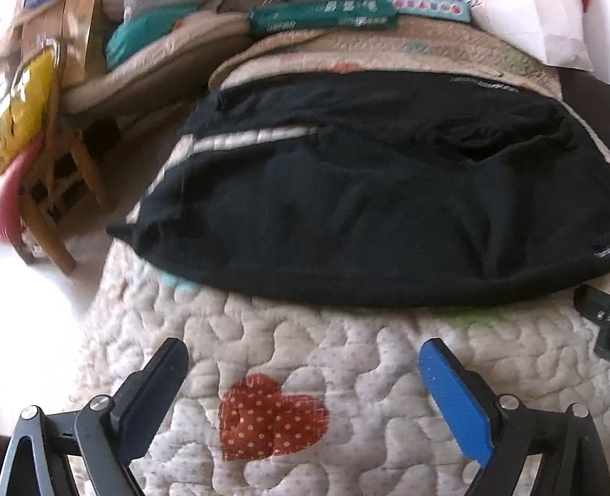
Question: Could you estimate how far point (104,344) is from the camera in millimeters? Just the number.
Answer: 138

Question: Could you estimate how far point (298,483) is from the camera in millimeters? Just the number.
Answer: 88

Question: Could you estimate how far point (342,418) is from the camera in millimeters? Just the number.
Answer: 105

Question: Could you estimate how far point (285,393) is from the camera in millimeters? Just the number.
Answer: 113

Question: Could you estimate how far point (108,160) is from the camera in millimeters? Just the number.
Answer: 1027

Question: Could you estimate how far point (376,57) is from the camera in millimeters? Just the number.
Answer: 432

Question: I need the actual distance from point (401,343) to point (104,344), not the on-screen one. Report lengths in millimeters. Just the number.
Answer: 168

